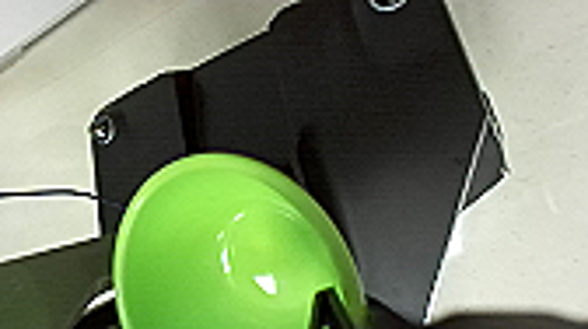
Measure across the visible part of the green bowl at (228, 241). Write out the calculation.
True size ≈ 10.6 cm
Endpoints: (117, 241), (341, 241)
Size in pixels = 341 - 117 = 224 px
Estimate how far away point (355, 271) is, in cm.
14.1
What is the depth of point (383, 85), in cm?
40.4
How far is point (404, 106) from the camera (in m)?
0.390
